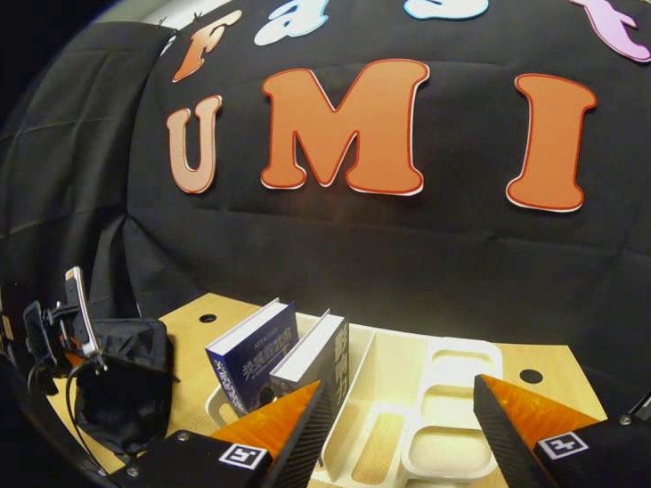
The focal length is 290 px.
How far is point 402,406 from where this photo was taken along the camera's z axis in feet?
1.316

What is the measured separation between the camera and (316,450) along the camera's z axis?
3.86 inches

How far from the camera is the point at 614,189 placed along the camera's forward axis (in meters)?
0.313

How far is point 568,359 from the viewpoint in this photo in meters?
0.425

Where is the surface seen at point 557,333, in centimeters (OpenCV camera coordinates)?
(52.5, 23.8, 47.2)

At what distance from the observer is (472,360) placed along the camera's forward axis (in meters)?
0.306

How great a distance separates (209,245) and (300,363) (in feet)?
2.148

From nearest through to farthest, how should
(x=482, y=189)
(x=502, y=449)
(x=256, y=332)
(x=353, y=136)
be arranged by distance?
1. (x=502, y=449)
2. (x=256, y=332)
3. (x=482, y=189)
4. (x=353, y=136)

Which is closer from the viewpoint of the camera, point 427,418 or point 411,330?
point 427,418

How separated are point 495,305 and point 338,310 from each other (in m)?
0.380

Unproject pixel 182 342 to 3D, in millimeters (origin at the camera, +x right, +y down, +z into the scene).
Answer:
(-387, 272, 636)

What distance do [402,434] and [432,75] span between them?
27.16 inches

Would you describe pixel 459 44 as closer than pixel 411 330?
Yes

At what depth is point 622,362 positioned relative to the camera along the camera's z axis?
376 mm

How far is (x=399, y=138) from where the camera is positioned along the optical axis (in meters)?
0.465

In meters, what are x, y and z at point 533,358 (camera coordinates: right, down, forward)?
(0.454, 0.296, 0.468)

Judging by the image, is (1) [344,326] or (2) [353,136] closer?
(1) [344,326]

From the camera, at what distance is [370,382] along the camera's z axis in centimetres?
40.5

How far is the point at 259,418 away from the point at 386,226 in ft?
1.608

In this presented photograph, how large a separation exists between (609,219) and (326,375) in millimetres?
579

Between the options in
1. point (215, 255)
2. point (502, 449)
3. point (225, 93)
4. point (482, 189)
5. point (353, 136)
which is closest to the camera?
point (502, 449)

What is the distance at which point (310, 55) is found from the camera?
1.605 ft

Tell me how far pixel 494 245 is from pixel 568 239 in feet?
0.506
